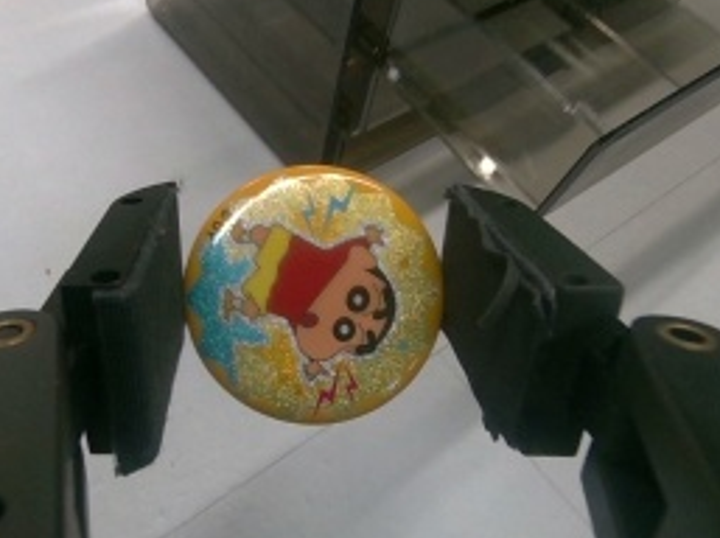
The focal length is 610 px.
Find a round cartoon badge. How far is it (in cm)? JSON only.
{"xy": [315, 264], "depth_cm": 9.5}
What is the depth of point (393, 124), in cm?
22.5
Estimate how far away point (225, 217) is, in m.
0.099
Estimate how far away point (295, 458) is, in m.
0.185
